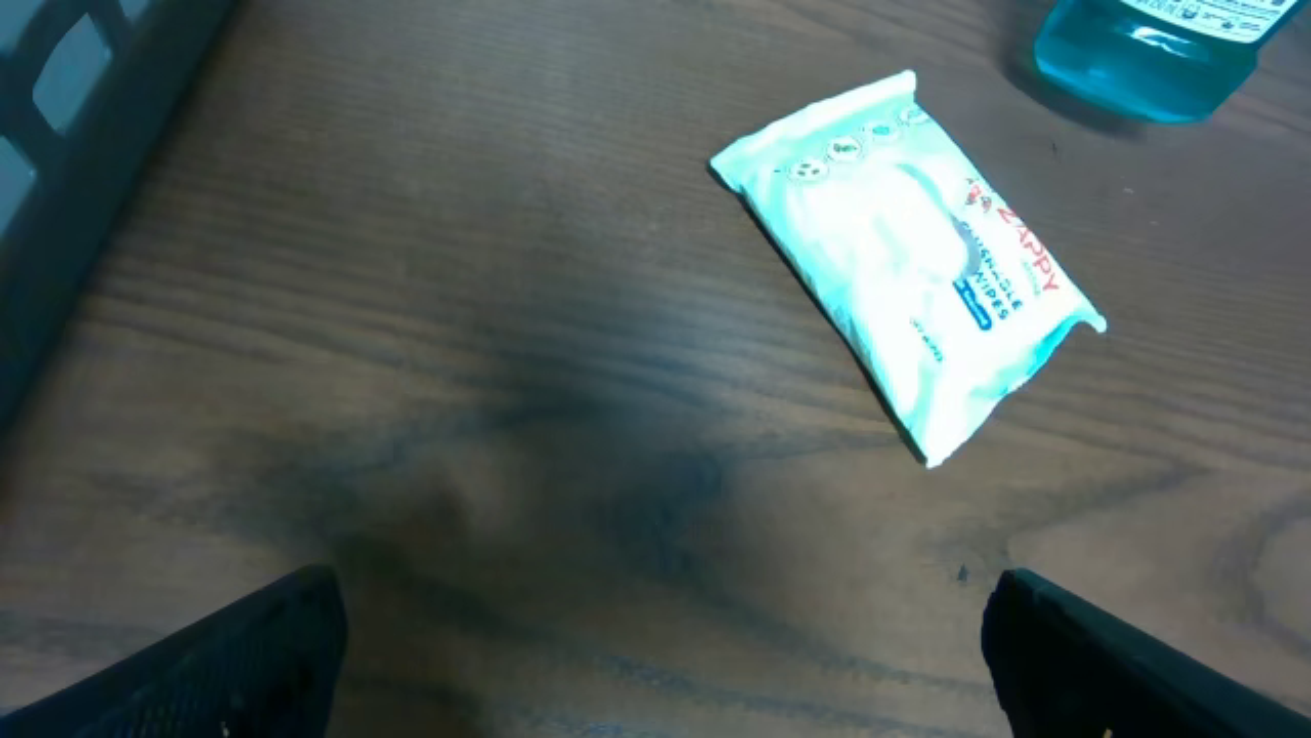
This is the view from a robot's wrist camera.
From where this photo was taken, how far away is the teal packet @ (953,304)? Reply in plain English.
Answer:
The teal packet @ (953,304) appears at a camera distance of 20.3 centimeters.
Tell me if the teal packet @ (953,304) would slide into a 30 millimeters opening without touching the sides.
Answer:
nope
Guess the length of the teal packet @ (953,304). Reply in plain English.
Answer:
Based on the photo, the length of the teal packet @ (953,304) is estimated at 12.2 centimeters.
